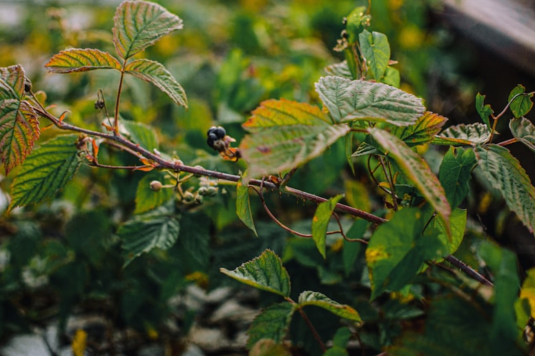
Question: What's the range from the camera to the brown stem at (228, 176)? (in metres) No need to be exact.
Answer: That's 0.41 metres.

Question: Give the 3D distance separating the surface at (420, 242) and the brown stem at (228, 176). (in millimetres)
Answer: The distance is about 113 millimetres.

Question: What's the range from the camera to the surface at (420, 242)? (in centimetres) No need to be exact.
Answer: About 36 centimetres.

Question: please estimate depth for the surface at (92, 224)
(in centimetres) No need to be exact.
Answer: It's roughly 57 centimetres from the lens.

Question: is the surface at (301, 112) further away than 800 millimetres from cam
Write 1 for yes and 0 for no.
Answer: 0

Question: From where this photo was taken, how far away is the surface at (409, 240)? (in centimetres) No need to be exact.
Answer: About 37 centimetres from the camera.

